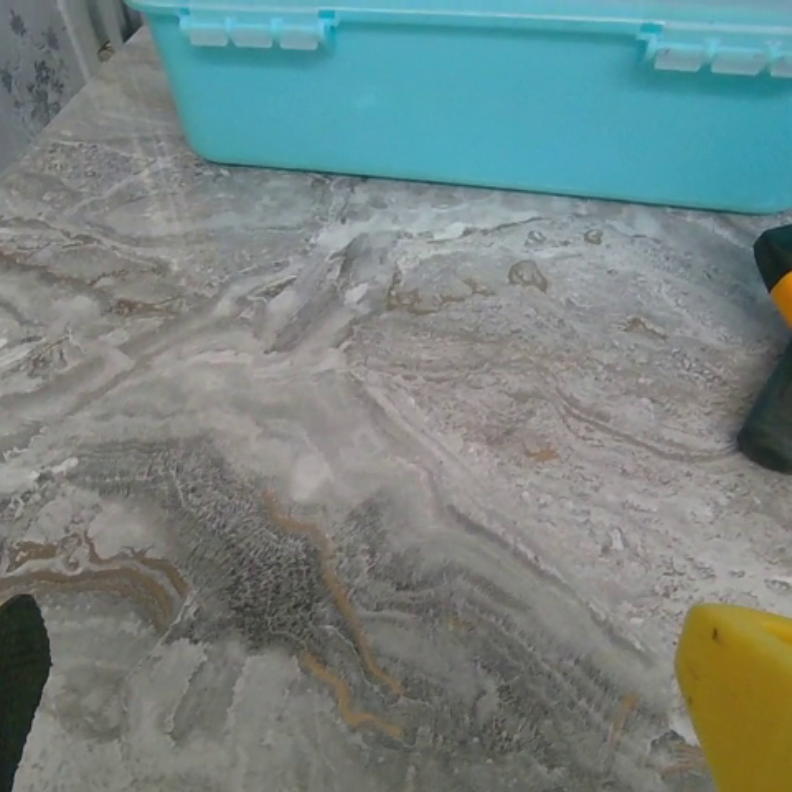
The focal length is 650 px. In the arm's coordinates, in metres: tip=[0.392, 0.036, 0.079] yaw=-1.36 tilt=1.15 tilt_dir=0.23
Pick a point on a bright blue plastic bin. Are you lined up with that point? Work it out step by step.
Bright blue plastic bin: pixel (683, 103)
Where the gripper would land if lowered vertically: (366, 743)
Error right in the image ~ 0.108 m
Error up in the image ~ 0.176 m
Image right, in the arm's axes = (cos(yaw), sin(yaw)) = (cos(-1.36), sin(-1.36)) = (0.209, -0.978)
Image up, in the arm's axes = (-sin(yaw), cos(yaw)) = (0.978, 0.209)
Move = error right * image right + error up * image up = 0.108 * (0.209, -0.978) + 0.176 * (0.978, 0.209) = (0.195, -0.069) m
Goal = tip + move = (0.392, 0.036) + (0.195, -0.069) = (0.587, -0.033) m
Length of the move = sqrt(0.195**2 + (-0.069)**2) = 0.207 m
Lined up (within 0.02 m)? 0.207 >= 0.02, so no
